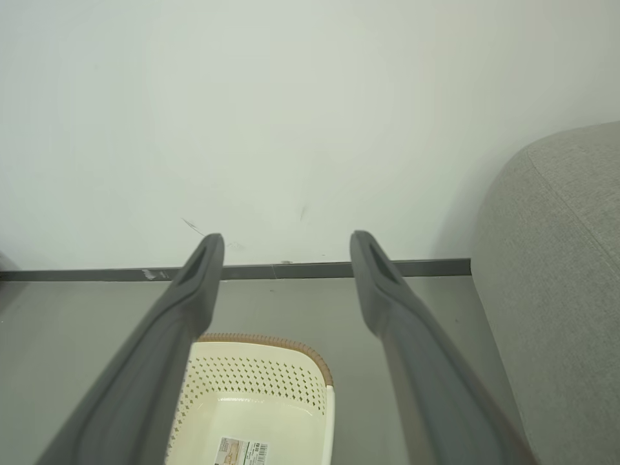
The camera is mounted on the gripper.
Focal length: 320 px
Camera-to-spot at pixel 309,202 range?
59.3 cm
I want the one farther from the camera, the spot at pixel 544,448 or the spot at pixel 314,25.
the spot at pixel 314,25
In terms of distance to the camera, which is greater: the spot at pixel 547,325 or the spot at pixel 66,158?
the spot at pixel 66,158
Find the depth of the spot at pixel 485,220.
47.4 cm
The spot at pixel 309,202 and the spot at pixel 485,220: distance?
27.2 cm
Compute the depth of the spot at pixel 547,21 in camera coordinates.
38.6 cm
